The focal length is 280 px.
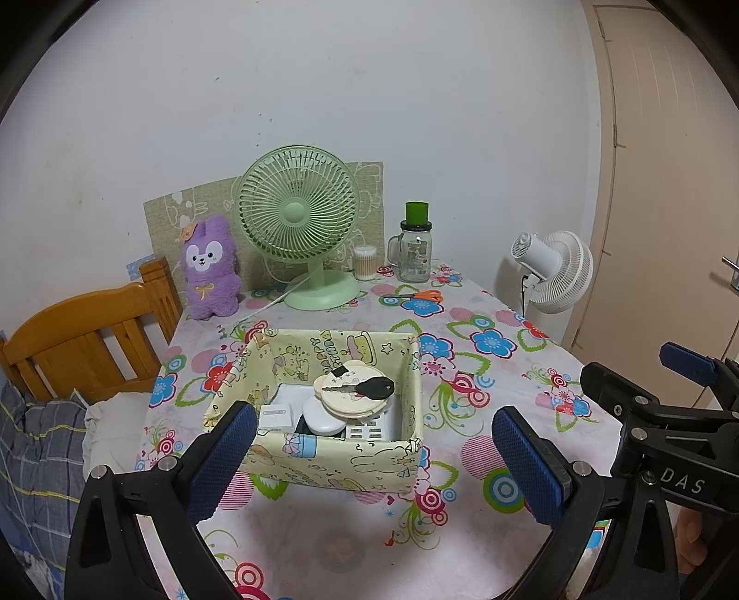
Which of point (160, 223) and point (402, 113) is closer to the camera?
point (160, 223)

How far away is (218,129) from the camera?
0.450 m

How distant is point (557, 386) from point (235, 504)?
1.493 ft

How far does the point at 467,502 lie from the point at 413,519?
0.058 metres

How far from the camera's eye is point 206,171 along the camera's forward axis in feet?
1.611

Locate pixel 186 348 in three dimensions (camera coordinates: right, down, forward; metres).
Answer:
(-0.359, 0.050, 0.465)

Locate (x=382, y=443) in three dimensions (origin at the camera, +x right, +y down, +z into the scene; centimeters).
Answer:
(0.8, 9.2, 20.2)

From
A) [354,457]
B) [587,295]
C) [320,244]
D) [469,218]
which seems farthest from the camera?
[587,295]

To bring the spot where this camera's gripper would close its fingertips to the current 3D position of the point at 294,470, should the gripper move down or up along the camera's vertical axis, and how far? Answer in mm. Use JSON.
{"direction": "down", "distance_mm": 102}

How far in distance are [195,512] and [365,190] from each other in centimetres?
70.7

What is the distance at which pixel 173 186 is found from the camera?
472 millimetres

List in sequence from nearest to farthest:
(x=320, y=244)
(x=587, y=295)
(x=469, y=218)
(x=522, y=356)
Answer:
(x=522, y=356), (x=320, y=244), (x=469, y=218), (x=587, y=295)

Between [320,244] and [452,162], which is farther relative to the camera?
[452,162]

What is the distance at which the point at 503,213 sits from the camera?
0.816 meters

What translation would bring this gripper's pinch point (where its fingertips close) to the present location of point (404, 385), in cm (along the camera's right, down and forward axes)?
(3.6, 3.5, 17.6)

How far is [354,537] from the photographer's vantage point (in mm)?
211

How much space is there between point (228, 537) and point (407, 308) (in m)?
0.490

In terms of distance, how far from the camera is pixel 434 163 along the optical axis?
66.4 cm

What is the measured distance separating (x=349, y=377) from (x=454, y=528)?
19.8 cm

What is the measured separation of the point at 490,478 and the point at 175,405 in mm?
441

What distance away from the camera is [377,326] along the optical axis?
516mm

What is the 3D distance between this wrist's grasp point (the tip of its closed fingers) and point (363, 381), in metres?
0.174

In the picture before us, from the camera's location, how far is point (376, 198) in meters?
0.669

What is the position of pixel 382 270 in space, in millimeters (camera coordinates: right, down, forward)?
(26, -136, 732)

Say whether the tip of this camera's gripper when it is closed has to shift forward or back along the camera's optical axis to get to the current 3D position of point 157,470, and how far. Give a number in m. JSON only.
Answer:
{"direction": "back", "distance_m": 0.071}

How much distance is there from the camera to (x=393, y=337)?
12.79 inches

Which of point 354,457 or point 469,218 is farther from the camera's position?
point 469,218
